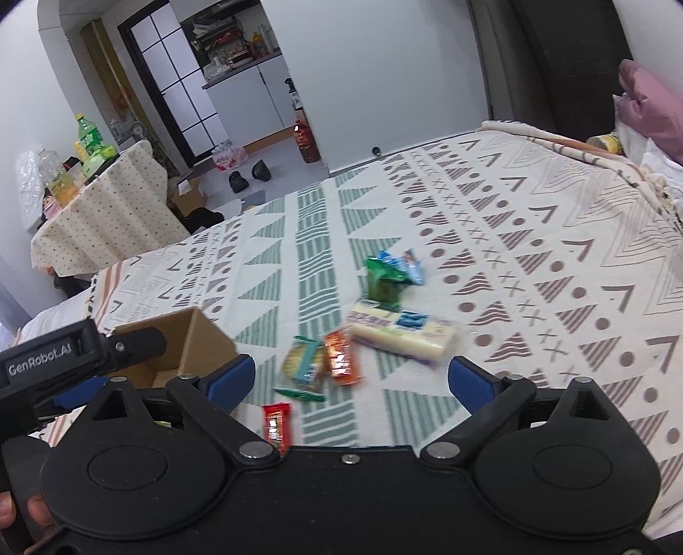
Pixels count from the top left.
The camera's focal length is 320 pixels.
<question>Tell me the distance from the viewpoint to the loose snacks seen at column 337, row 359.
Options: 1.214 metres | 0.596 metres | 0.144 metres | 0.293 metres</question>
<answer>0.293 metres</answer>
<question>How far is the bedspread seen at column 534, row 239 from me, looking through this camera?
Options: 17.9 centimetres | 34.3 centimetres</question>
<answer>34.3 centimetres</answer>
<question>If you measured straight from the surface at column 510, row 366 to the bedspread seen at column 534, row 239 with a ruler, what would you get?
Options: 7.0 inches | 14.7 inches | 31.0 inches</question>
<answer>7.0 inches</answer>
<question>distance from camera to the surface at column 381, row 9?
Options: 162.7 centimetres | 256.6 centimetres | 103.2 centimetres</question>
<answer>103.2 centimetres</answer>
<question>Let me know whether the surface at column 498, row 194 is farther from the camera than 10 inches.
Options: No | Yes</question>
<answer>Yes</answer>
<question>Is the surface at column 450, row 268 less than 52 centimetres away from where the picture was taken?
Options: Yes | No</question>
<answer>Yes</answer>
